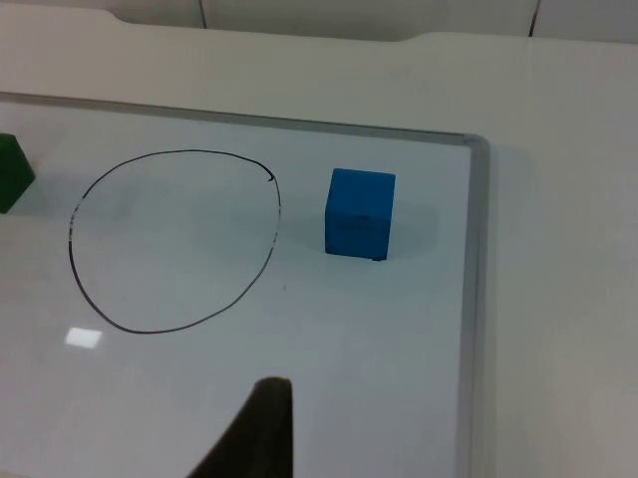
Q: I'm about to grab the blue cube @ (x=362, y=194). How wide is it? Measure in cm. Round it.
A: 5 cm
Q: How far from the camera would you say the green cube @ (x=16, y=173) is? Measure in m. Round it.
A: 0.53 m
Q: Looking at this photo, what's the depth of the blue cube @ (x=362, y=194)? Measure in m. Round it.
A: 0.45 m
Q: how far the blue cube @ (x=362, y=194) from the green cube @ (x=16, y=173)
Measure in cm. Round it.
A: 31 cm
